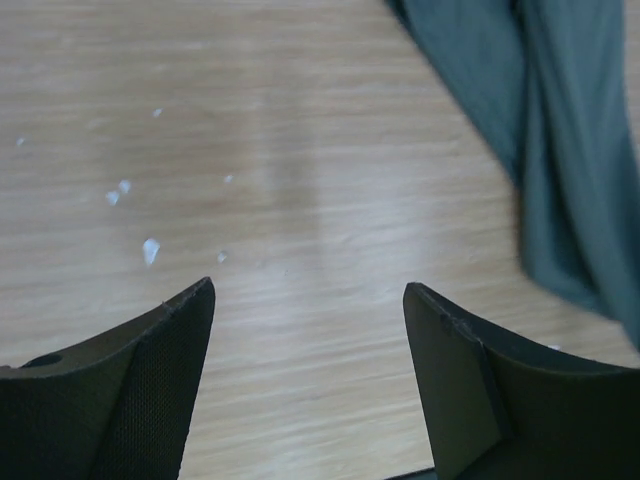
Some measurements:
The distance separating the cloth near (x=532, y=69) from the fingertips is 253 mm.
